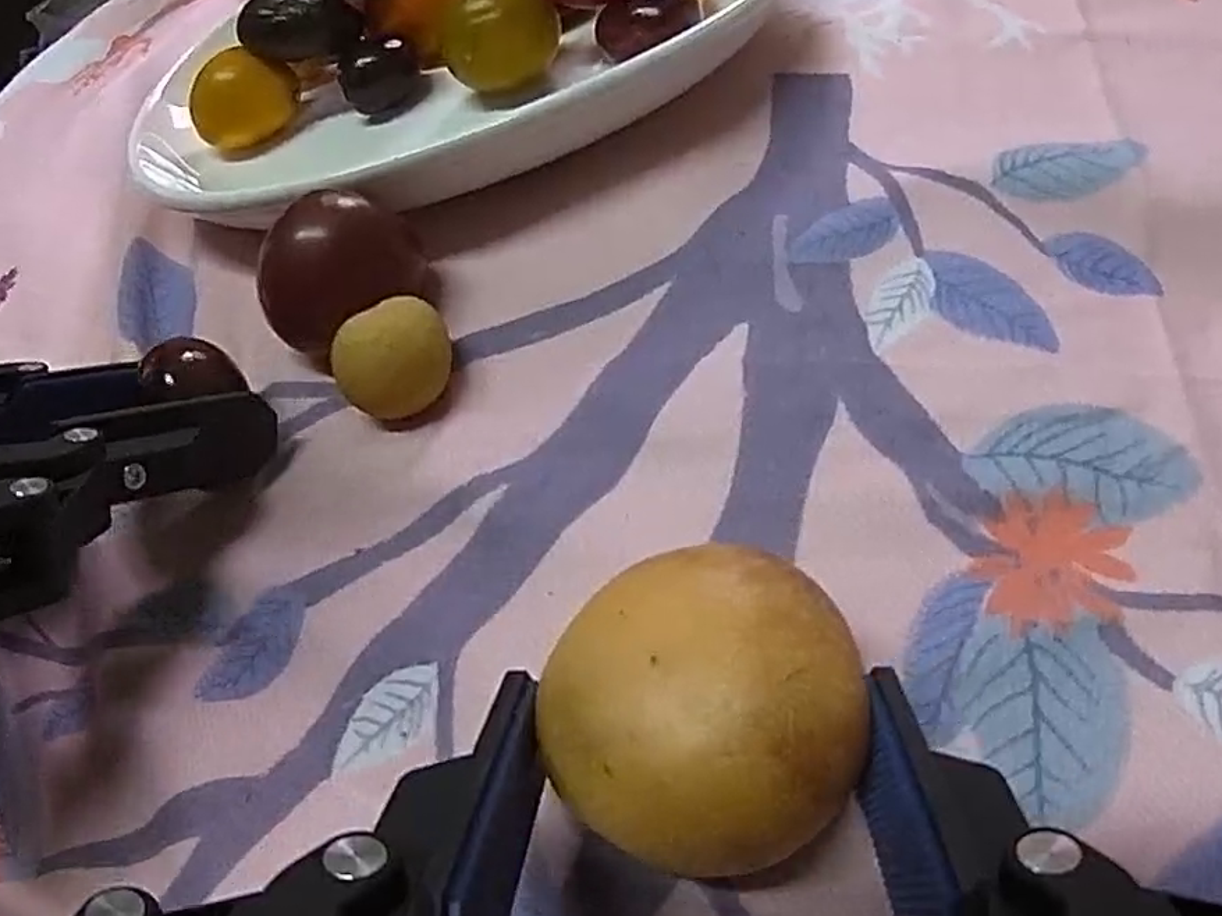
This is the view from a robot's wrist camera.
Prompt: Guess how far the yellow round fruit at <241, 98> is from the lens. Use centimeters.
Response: 24.2

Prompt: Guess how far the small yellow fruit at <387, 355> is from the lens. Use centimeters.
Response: 16.7

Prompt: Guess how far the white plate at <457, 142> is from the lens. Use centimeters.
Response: 18.3

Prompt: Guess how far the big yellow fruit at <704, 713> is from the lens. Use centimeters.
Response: 9.8

